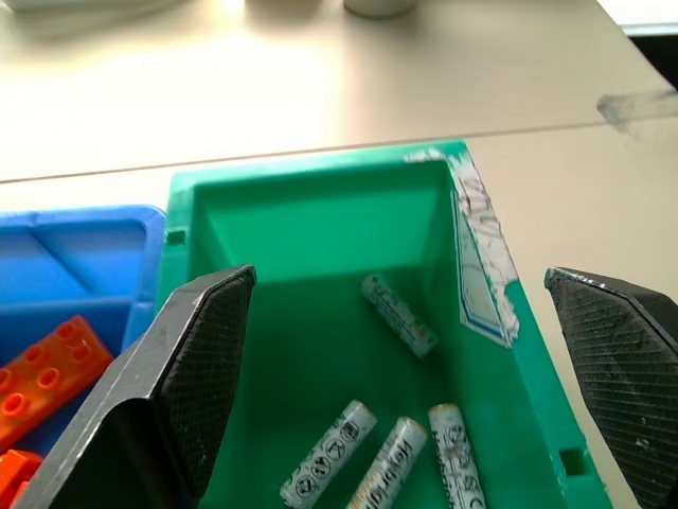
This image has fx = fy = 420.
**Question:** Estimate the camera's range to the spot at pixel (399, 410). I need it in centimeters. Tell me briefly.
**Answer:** Somewhere near 19.2 cm.

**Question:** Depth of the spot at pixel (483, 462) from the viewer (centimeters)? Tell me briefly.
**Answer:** The depth is 16.3 cm.

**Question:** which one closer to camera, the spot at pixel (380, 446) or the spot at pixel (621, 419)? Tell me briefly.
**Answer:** The spot at pixel (621, 419) is nearer.

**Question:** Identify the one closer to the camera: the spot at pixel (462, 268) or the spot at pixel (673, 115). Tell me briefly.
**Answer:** It looks like the spot at pixel (462, 268) is nearer.

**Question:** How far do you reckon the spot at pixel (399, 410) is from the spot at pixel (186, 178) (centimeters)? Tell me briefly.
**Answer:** 13.9 cm

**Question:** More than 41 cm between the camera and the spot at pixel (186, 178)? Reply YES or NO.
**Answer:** NO

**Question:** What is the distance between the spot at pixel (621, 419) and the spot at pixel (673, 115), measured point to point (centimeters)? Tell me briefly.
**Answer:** Close to 33.3 cm.

